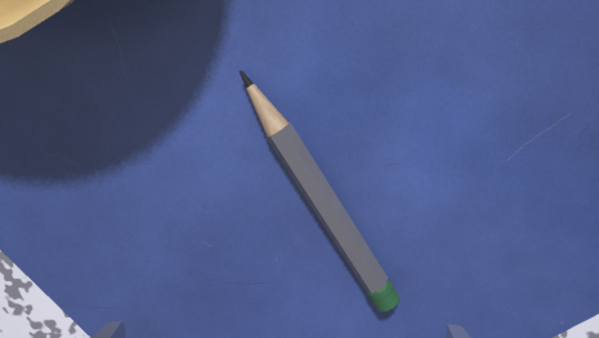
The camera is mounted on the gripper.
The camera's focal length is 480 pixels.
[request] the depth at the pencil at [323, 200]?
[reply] 171 mm
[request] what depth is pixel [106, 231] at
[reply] 192 mm
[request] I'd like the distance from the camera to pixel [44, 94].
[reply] 177 mm
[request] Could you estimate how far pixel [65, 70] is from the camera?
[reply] 173 mm
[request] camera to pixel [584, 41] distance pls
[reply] 157 mm
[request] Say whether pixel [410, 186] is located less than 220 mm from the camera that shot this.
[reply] Yes
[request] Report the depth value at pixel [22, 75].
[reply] 175 mm
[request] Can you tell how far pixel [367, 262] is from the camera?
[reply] 178 mm
